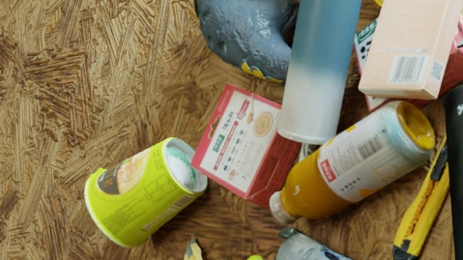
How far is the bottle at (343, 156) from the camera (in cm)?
88.8
